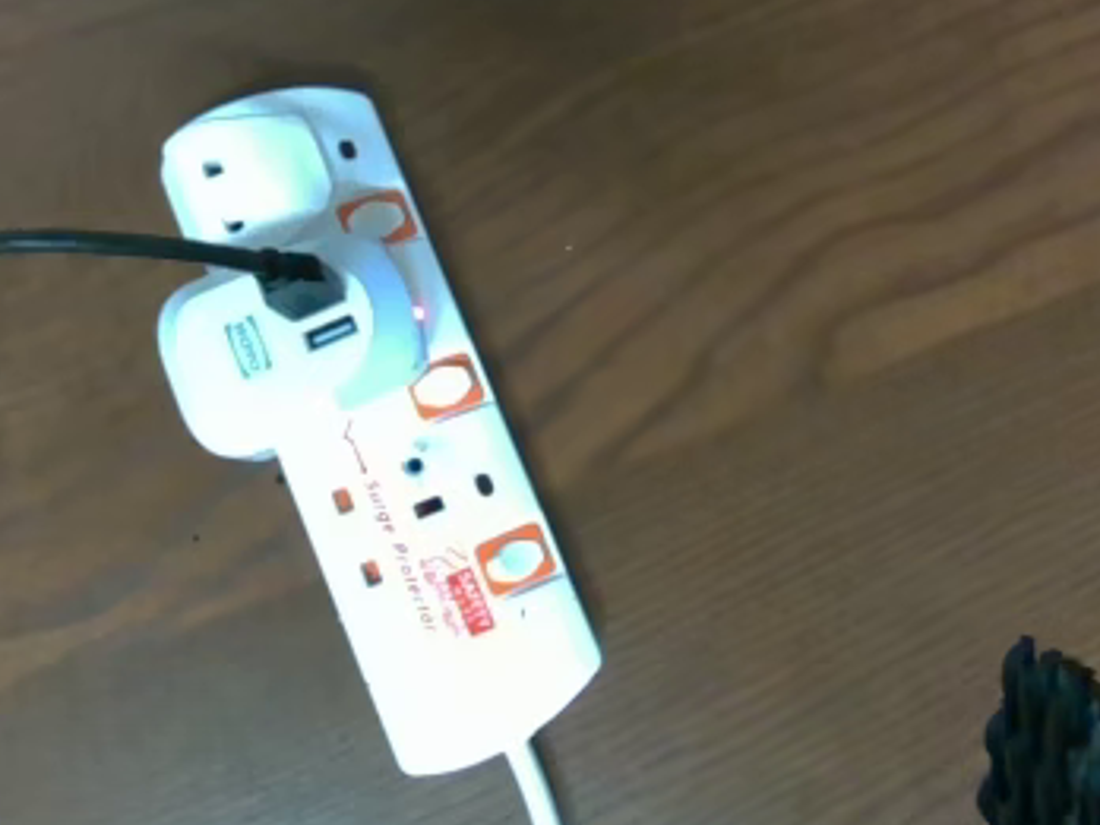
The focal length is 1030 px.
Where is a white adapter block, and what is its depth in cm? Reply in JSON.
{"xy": [346, 390], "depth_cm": 27.2}
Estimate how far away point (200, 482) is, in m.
0.327
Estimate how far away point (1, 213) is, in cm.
34.0
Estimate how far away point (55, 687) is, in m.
0.321
